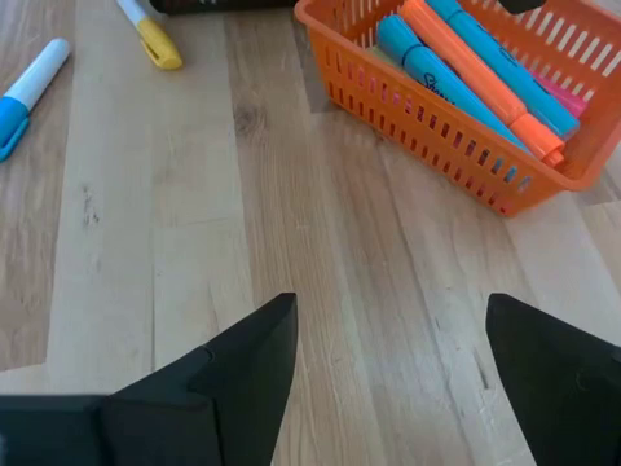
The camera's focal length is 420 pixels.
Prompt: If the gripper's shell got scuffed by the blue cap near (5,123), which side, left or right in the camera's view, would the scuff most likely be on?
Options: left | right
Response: left

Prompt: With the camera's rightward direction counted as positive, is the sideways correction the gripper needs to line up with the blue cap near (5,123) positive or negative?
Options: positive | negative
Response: negative

